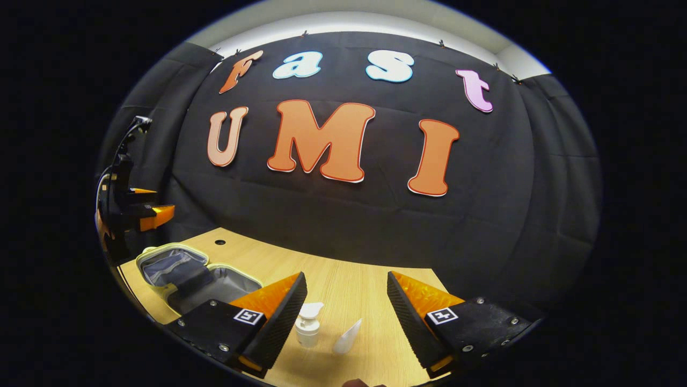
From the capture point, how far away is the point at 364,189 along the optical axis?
0.572 metres

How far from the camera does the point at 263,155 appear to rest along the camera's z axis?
1.905ft

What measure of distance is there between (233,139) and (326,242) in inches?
24.77

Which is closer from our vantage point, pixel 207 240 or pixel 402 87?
pixel 402 87

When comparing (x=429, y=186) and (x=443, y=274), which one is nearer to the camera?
(x=429, y=186)

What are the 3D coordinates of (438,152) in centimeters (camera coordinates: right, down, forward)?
(31.7, -17.9, 51.4)

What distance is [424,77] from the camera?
0.456m

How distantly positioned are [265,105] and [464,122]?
77.8cm

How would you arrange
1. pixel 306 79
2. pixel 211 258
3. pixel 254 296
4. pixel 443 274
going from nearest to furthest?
pixel 254 296 → pixel 211 258 → pixel 306 79 → pixel 443 274

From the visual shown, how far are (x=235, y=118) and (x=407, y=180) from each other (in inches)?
30.19

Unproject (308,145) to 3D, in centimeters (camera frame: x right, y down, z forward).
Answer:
(-12.8, -20.2, 55.4)

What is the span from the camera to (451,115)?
47.7 centimetres

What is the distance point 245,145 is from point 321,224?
477 mm

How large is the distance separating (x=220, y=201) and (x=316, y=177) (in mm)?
508

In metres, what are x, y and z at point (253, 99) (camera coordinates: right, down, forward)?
(-0.406, -0.485, 0.550)

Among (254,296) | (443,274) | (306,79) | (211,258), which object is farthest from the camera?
(443,274)

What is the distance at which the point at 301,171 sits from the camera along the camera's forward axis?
0.580 metres

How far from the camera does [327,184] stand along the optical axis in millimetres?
581

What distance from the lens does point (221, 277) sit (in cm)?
35.9

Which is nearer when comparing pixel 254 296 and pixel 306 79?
pixel 254 296

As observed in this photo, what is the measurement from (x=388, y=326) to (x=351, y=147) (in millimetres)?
630

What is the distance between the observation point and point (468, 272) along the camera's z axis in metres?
0.596

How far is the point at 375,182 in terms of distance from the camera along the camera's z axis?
1.842 feet
